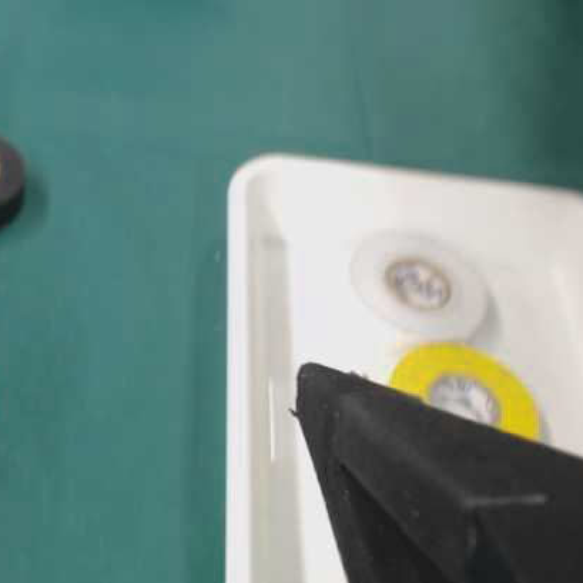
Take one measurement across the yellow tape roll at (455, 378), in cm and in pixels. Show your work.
Real span ≈ 6.8 cm
Edges: (403, 359), (537, 408)
Span in pixels = √((537 - 403)² + (408 - 359)²) = 143 px
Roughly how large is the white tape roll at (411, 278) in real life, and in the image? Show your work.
Real span ≈ 7.9 cm
Edges: (360, 247), (478, 326)
Span in pixels = √((478 - 360)² + (326 - 247)²) = 142 px
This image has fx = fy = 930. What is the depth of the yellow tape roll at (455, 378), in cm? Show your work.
Depth = focal length × real span / span in pixels = 930 × 6.8 / 143 = 44.2 cm
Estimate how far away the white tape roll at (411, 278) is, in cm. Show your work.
Depth = focal length × real span / span in pixels = 930 × 7.9 / 142 = 51.7 cm
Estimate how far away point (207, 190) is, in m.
0.547
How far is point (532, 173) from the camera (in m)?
0.594
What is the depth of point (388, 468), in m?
0.110
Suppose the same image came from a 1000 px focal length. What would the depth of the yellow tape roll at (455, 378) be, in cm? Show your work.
Depth = focal length × real span / span in pixels = 1000 × 6.8 / 143 = 47.6 cm
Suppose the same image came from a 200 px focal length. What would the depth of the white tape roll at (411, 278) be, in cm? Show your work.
Depth = focal length × real span / span in pixels = 200 × 7.9 / 142 = 11.1 cm
